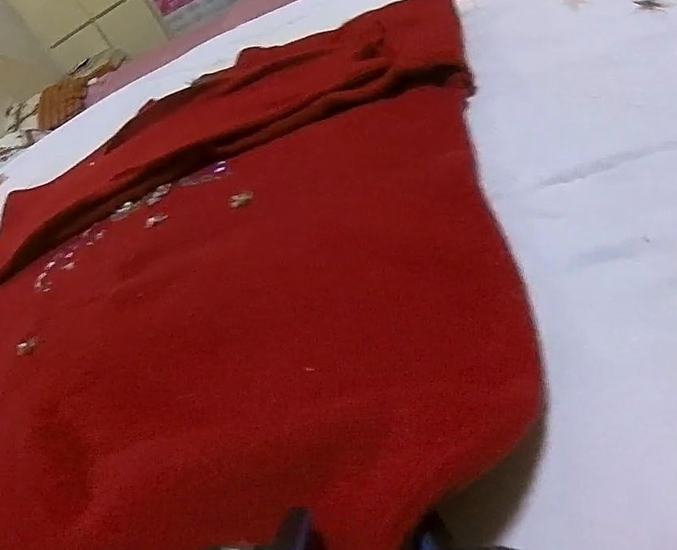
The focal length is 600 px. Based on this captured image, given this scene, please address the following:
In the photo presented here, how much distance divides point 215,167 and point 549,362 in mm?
279

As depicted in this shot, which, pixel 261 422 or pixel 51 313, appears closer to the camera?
pixel 261 422

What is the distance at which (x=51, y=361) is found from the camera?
1.038ft

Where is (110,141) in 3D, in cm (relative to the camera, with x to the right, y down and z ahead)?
(-21.2, -13.2, 52.7)

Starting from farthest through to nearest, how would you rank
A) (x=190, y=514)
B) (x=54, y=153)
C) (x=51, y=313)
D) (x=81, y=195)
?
(x=54, y=153), (x=81, y=195), (x=51, y=313), (x=190, y=514)

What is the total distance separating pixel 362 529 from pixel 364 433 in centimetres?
3.1

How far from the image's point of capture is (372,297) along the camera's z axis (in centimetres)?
22.8

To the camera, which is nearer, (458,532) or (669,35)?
(458,532)

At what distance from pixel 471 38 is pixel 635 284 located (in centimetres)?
26.8

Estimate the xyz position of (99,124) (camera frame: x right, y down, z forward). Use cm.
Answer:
(-28.2, -18.8, 66.2)

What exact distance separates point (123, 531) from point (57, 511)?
0.165 feet

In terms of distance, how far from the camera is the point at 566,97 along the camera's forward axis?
0.31 metres

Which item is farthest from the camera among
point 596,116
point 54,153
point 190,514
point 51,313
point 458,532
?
point 54,153

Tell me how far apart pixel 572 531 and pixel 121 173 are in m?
0.40

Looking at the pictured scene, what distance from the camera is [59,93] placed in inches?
81.47

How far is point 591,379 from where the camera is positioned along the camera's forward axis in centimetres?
18.3

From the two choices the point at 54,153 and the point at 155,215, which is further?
the point at 54,153

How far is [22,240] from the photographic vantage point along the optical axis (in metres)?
0.45

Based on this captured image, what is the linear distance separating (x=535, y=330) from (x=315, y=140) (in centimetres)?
21.7

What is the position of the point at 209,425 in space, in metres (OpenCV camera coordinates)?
(-0.046, 0.052, 0.202)

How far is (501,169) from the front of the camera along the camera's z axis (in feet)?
0.93

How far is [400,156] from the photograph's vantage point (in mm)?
314

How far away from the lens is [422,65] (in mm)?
367
